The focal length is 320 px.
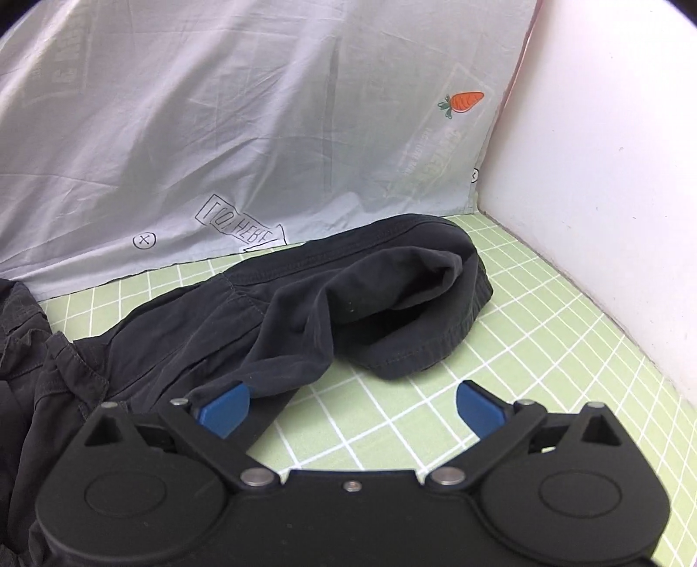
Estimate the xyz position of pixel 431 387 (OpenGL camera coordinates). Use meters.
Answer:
(0.064, -0.068, -0.258)

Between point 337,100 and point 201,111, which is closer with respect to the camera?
point 201,111

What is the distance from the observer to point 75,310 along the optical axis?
26.1 cm

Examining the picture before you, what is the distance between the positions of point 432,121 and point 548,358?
1.040ft

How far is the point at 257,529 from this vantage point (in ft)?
0.137

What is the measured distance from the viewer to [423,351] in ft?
0.817

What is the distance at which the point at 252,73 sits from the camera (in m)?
0.247

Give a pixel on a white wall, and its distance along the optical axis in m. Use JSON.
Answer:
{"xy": [610, 196], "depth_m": 0.323}

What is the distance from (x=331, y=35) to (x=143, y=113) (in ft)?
0.660

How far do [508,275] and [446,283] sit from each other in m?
0.223

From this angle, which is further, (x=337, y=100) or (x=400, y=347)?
(x=337, y=100)

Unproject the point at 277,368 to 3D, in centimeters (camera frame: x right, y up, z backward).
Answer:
(-5.2, -4.3, -21.3)

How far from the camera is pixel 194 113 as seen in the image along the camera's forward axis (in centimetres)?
25.4

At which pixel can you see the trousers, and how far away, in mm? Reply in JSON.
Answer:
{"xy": [349, 297], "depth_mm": 217}

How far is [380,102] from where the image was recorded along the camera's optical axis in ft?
1.048

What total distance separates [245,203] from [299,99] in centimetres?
13.4

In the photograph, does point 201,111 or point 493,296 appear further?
point 493,296

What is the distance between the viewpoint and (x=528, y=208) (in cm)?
45.3

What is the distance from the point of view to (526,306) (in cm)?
35.3
